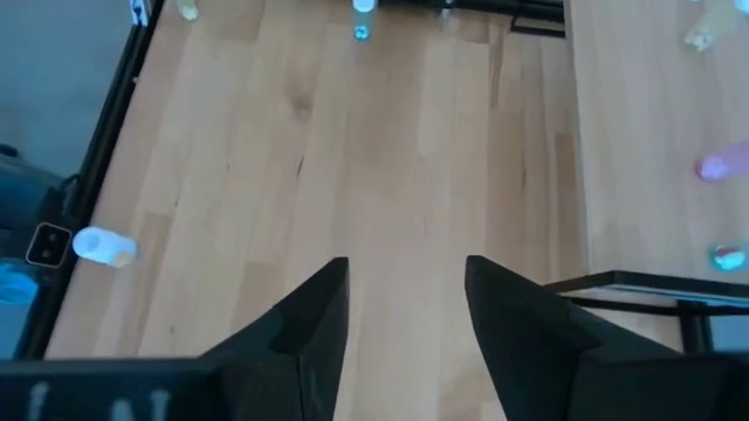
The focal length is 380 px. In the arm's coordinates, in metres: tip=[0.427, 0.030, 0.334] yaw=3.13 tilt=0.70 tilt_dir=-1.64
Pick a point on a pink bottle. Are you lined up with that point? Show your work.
Pink bottle: pixel (721, 164)
Going straight down, the gripper lands at: (368, 320)
Offset right in the picture ~ 0.302 m
Offset up in the picture ~ 0.124 m
Picture right, in the arm's axes = (cos(yaw), sin(yaw)) = (cos(3.13), sin(3.13)) = (-1.000, 0.012)
Picture up, in the arm's axes = (-sin(yaw), cos(yaw)) = (-0.012, -1.000)
Move = offset right * picture right + offset up * picture up = 0.302 * (-1.000, 0.012) + 0.124 * (-0.012, -1.000) = (-0.303, -0.120) m
Goal = tip + move = (0.427, 0.030) + (-0.303, -0.120) = (0.124, -0.090) m
Length of the move = sqrt((-0.303)**2 + (-0.120)**2) = 0.326 m
Lined up (within 0.02 m)? 0.326 >= 0.02, so no
